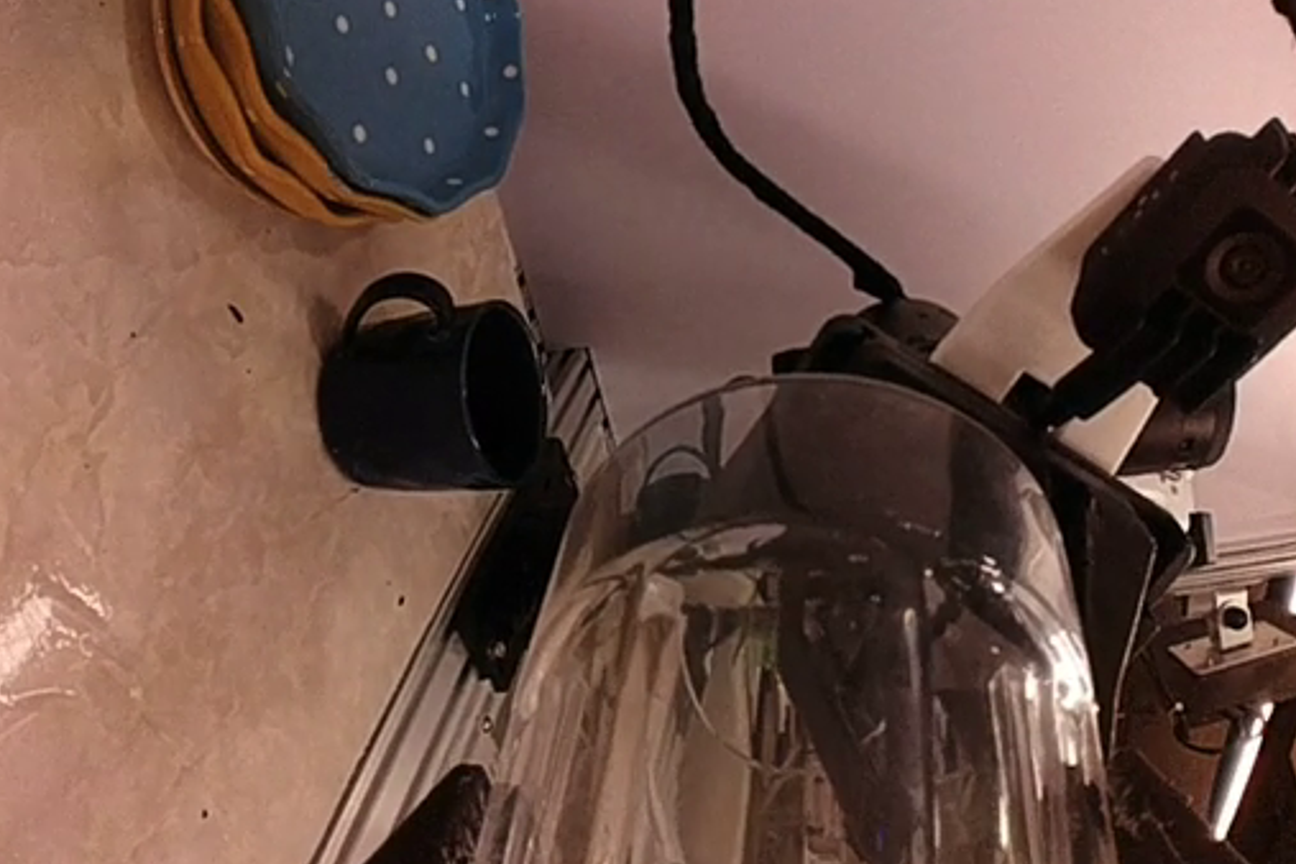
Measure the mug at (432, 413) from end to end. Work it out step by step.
True span ≈ 9.8 cm
Opposite edges: (432, 277), (432, 489)
Apparent span = 489 - 277 = 212 px
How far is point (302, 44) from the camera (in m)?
0.293
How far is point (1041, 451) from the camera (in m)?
0.177
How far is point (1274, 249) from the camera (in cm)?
13.8
